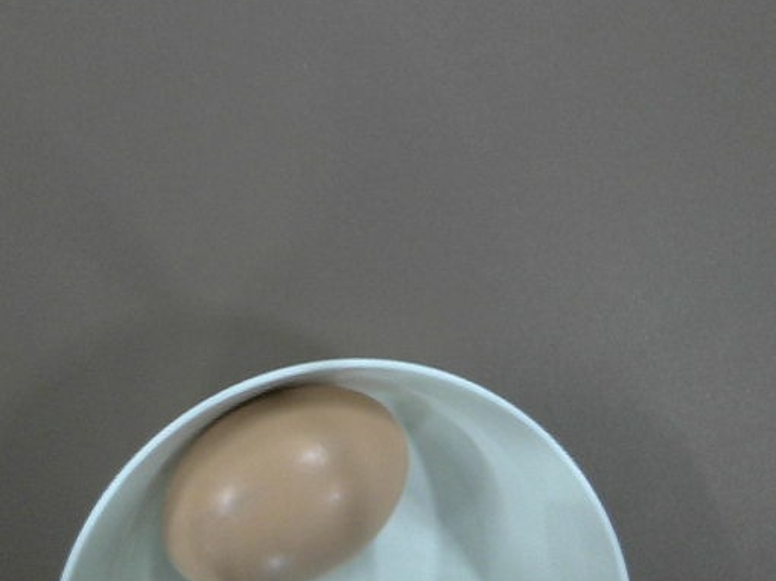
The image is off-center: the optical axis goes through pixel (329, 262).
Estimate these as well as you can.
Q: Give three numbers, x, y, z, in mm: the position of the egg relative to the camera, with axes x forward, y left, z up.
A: (147, 8, -46)
